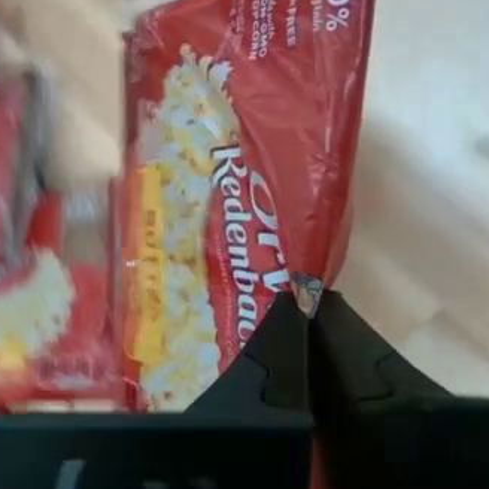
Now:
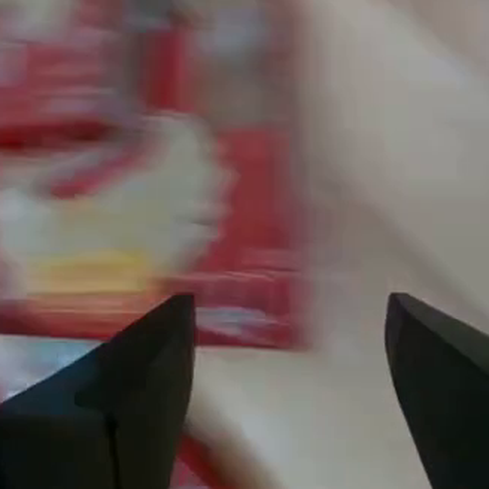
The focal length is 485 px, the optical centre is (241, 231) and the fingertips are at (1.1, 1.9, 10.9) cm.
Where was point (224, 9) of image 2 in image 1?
[82, 191]
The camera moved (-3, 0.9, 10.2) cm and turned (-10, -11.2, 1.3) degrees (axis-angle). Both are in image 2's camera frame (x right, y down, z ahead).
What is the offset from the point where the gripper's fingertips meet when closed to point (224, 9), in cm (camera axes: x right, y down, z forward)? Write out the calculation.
Match in image 1: (82, 191)
Lens distortion: small
Corrected for the turn = (82, 191) rotated by (10, 11.2, -1.3) degrees = (177, 110)
Parallax in y = 110 - 9 = 101 px
Pixels from centre = 110 - 231 = -121 px
Depth = (focal length * move down - pixels from centre * move ahead) / parallax = (485 * 0.9 - (-121) * 10.2) / 101 = (436.5 - (-1234.2)) / 101 = 1670.7 / 101 = 16.5 cm
Right of the camera = (x - centre x) * depth / focal length = (224 - 241) * 16.5 / 485 = -0.6 cm
Down from the camera = (y - centre y) * depth / focal length = (9 - 231) * 16.5 / 485 = -7.6 cm
Offset = (right, down, depth) - fingertips = (-0.6, -7.6, 16.5) - (1.1, 1.9, 10.9) = (-1.7, -9.5, 5.6) cm
Between the fingers? no
